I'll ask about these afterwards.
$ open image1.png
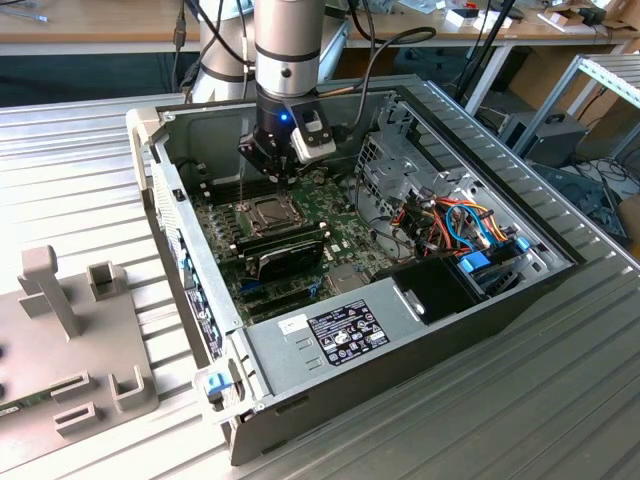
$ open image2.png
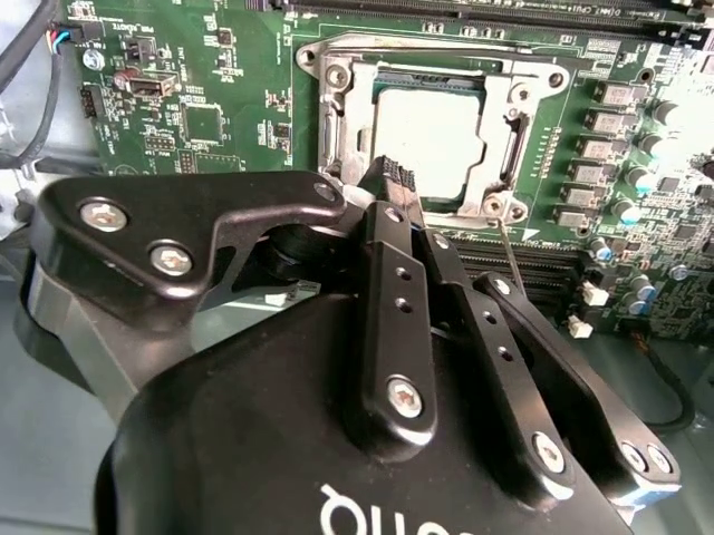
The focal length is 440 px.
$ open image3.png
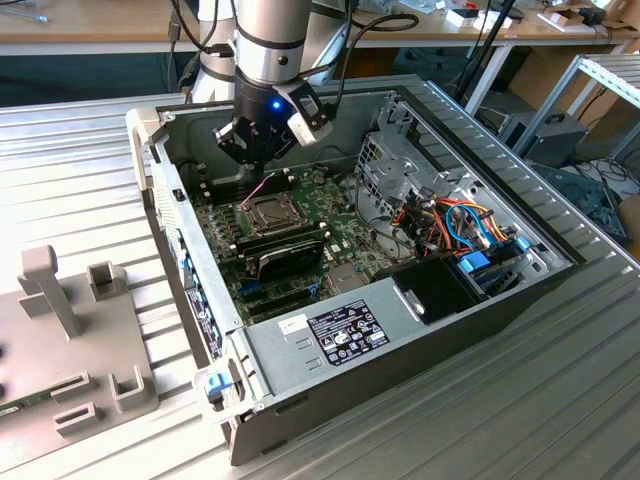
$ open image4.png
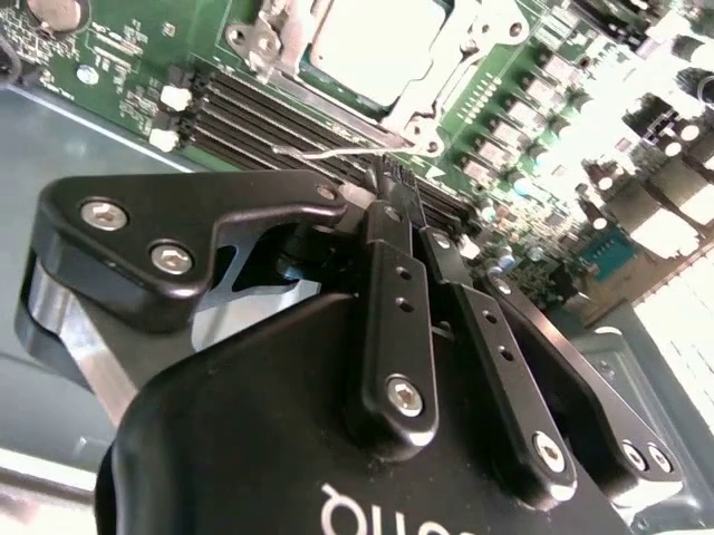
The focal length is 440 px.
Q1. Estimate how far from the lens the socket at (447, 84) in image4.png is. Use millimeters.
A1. 183 millimeters.

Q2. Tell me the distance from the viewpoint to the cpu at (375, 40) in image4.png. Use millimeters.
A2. 171 millimeters.

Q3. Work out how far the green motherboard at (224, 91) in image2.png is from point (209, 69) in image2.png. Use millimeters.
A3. 9 millimeters.

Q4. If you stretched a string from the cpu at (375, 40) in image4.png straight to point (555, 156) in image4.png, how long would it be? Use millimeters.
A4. 97 millimeters.

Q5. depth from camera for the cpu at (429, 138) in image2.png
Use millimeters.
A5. 177 millimeters.

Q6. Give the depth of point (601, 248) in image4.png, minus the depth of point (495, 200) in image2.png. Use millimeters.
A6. 40 millimeters.

